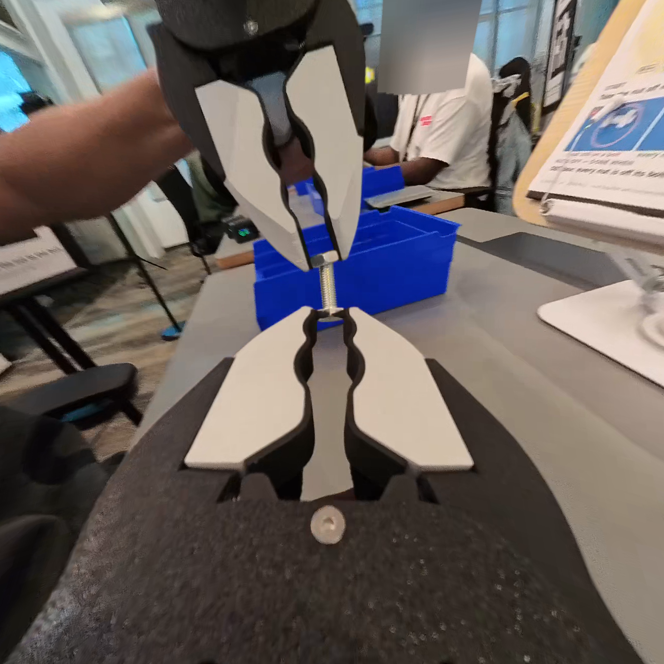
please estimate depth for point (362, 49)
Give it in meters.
0.126 m.
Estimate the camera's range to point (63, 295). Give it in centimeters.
354.6 cm.
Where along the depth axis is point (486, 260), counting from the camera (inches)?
19.5 in.
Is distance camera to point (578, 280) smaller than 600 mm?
Yep.
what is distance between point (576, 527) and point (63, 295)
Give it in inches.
194.7 in.
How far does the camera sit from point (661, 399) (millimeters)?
225 mm.
